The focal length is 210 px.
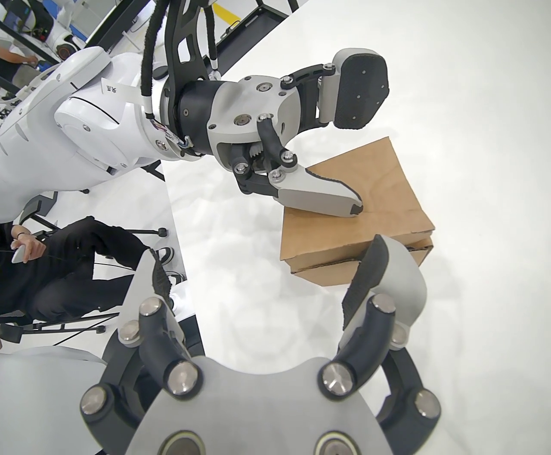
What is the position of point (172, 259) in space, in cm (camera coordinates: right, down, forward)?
(-46.6, 16.3, 104.9)

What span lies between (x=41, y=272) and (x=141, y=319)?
99.9 cm

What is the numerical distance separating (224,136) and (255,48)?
386 mm

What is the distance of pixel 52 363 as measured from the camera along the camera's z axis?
11.43 inches

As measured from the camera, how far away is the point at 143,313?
7.6 centimetres

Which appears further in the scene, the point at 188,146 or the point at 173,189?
the point at 173,189

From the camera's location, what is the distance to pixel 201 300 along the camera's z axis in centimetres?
27.9

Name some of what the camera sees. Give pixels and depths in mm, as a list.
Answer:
- small white label (110, 89): 161 mm

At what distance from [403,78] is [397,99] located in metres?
0.03

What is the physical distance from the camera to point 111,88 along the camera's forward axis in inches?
6.29

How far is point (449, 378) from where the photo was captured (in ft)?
0.48

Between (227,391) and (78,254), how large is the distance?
979mm

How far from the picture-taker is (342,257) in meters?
0.14

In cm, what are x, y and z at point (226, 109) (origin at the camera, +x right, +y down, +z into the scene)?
(-2.8, -8.5, 14.8)

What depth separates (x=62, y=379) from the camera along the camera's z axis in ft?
0.94

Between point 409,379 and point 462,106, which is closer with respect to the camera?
point 409,379

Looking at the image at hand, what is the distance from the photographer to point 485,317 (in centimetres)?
14.7

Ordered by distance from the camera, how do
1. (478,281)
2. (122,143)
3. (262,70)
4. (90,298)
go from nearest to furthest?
(478,281) < (122,143) < (262,70) < (90,298)
